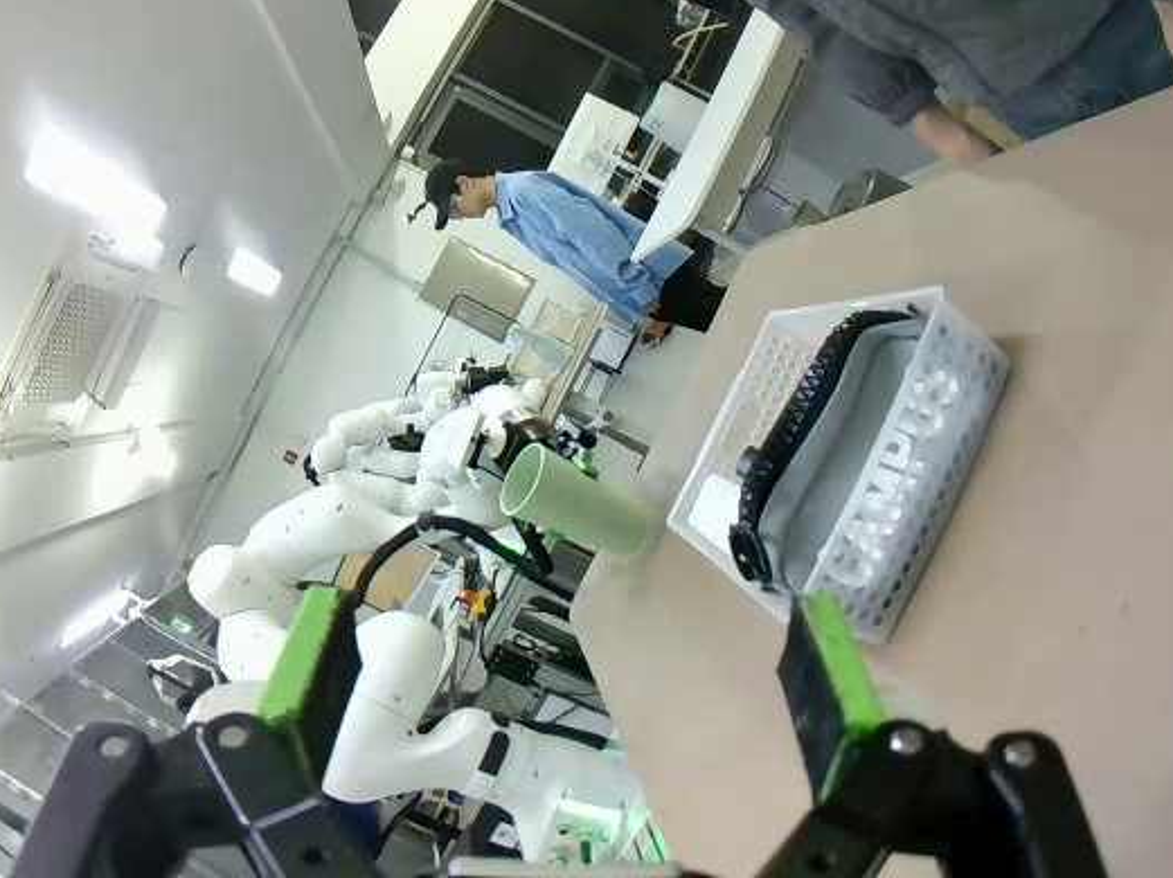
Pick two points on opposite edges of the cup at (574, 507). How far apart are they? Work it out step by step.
True span: about 7.2 cm
Opposite edges: (561, 534), (589, 478)
Span in the image = sqrt((589 - 561)^2 + (534 - 478)^2) = 63 px
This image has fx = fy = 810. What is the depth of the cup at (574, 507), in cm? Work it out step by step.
Depth = focal length * true span / span in the image = 810 * 7.2 / 63 = 92.6 cm
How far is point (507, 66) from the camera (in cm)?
514.3
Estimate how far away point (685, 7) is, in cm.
505.8
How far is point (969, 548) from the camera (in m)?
0.40
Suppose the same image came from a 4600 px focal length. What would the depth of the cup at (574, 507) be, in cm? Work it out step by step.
Depth = focal length * true span / span in the image = 4600 * 7.2 / 63 = 525.7 cm
